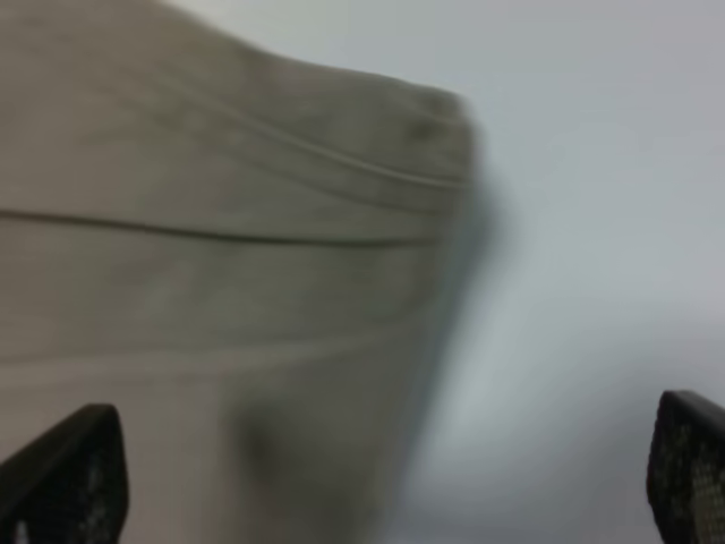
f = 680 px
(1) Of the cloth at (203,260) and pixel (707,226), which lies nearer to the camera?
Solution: the cloth at (203,260)
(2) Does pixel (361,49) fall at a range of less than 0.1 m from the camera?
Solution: no
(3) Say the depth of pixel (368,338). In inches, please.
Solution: around 10 in
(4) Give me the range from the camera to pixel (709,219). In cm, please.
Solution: around 28 cm
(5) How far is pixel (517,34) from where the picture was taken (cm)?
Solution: around 25 cm
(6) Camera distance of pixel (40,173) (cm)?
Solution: around 22 cm
